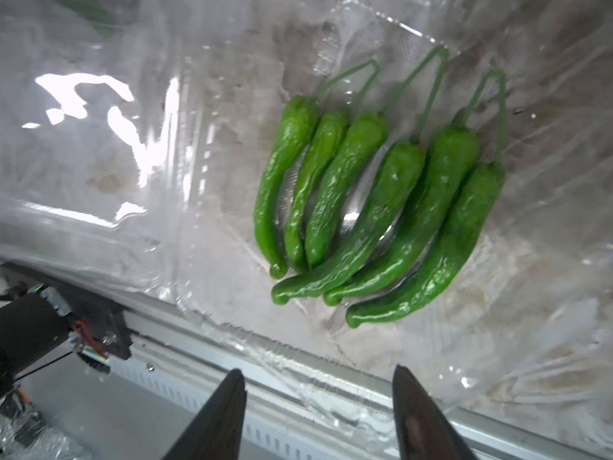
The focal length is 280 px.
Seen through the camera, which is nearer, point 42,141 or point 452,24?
point 452,24

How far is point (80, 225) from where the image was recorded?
0.877 ft

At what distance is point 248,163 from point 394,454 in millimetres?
225

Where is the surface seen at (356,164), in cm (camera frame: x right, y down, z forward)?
(2.2, -2.7, 12.3)

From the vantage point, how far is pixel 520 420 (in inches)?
6.25

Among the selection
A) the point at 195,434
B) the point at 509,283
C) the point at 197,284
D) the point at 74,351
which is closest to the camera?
the point at 195,434

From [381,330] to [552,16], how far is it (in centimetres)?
15.7

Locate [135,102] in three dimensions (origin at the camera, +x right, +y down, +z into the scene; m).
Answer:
(-0.110, -0.077, 0.185)

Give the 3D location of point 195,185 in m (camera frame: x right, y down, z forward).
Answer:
(-0.074, -0.028, 0.192)

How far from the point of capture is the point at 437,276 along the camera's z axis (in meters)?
0.12

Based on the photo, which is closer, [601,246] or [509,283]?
[601,246]

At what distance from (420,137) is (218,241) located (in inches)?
5.75

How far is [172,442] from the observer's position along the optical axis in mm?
371

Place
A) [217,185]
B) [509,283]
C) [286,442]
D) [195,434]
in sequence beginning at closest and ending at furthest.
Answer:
[195,434] < [509,283] < [217,185] < [286,442]

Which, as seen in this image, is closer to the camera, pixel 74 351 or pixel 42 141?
pixel 42 141

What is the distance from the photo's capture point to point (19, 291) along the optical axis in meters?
0.35

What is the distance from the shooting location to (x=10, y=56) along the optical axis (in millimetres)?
218

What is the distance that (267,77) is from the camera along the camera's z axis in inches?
5.64

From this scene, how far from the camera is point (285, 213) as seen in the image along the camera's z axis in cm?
16.1

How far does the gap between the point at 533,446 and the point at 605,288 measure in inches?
4.12

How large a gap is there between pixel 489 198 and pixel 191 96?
16.4 cm

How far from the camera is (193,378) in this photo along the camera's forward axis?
287 millimetres

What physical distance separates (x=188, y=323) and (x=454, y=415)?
8.58 inches
